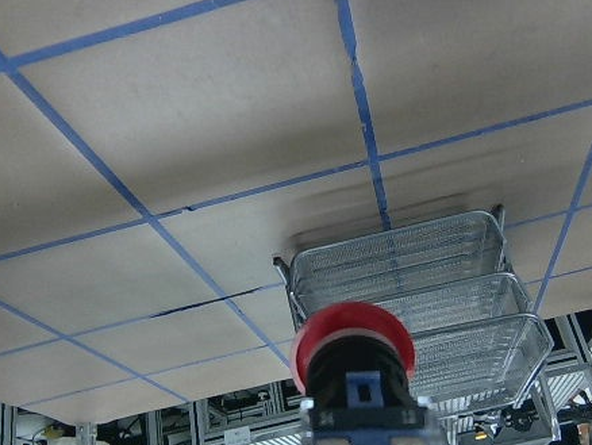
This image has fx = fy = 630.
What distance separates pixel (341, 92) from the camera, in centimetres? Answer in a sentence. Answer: Pixel (341, 92) sits 54.1 cm from the camera.
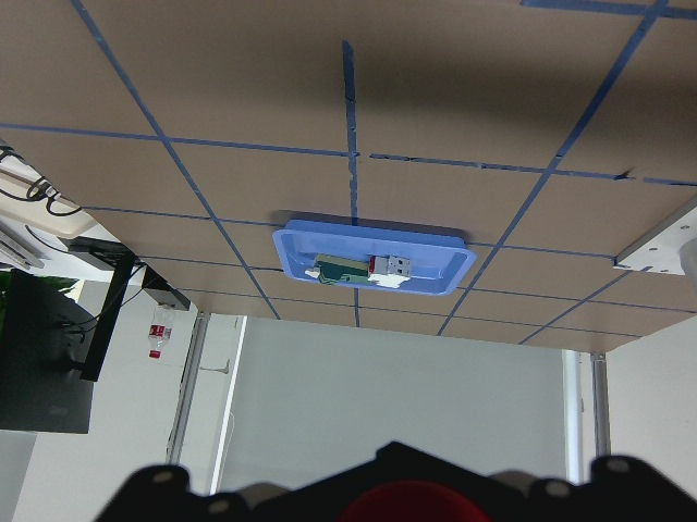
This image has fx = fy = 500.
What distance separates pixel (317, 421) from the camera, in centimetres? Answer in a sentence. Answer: Pixel (317, 421) sits 223.3 cm from the camera.
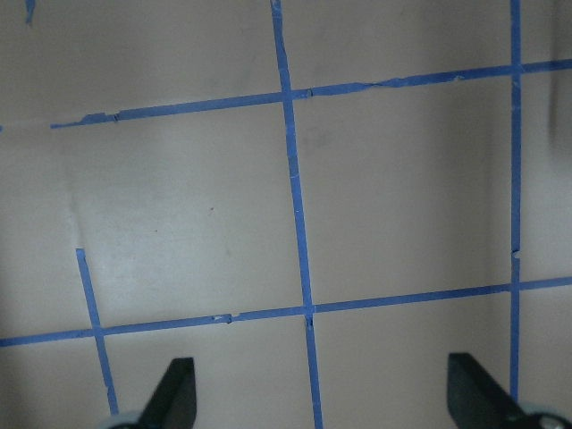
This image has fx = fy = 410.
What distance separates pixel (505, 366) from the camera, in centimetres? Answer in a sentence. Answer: Pixel (505, 366) sits 49.5 cm from the camera.
